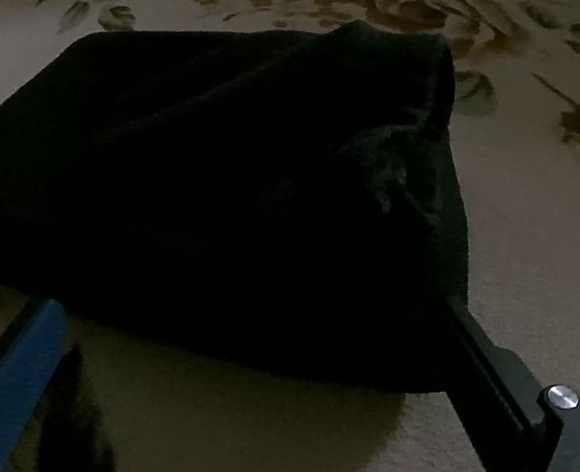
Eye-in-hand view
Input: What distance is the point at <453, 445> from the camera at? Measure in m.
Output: ~0.151 m
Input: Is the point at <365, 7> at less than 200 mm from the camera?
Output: nope
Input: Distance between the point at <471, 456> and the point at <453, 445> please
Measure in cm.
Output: ~0.9 cm
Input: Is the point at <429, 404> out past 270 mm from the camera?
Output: nope
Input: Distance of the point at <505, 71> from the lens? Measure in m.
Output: ~0.281 m
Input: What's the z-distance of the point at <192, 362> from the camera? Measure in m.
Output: ~0.181 m
